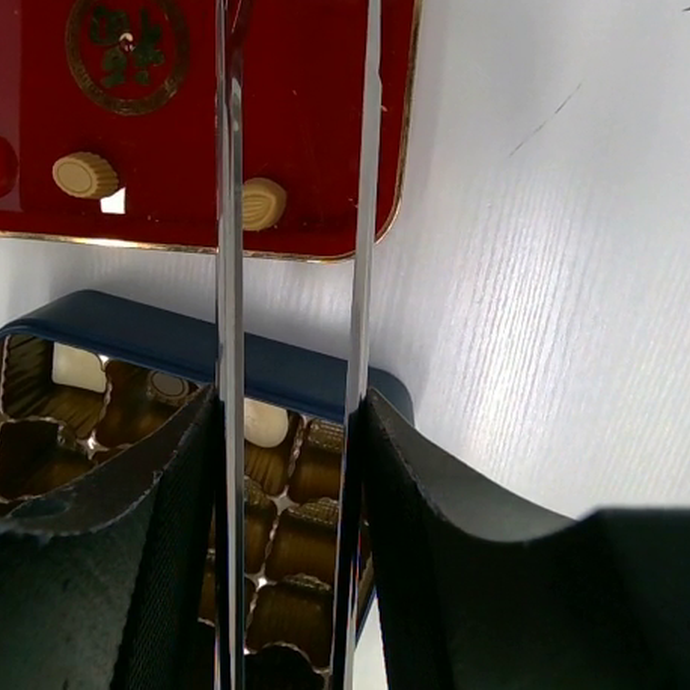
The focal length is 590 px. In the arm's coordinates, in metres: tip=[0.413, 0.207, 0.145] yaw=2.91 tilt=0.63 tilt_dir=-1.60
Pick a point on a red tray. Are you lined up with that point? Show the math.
Red tray: pixel (15, 61)
Spot straight below the gripper: (333, 296)
Gap right in the picture ≈ -0.141 m
Gap up in the picture ≈ 0.101 m
Picture right, in the arm's axes = (cos(yaw), sin(yaw)) = (cos(2.91), sin(2.91)) = (-0.973, 0.230)
Picture up, in the arm's axes = (-sin(yaw), cos(yaw)) = (-0.230, -0.973)
Move = gap right × picture right + gap up × picture up = -0.141 × (-0.973, 0.230) + 0.101 × (-0.230, -0.973) = (0.114, -0.131) m
New position = tip + move = (0.413, 0.207) + (0.114, -0.131) = (0.527, 0.076) m
Distance to move = √(0.114² + (-0.131)²) = 0.174 m
Lined up (within 0.02 m)? 0.174 ≥ 0.02, so no
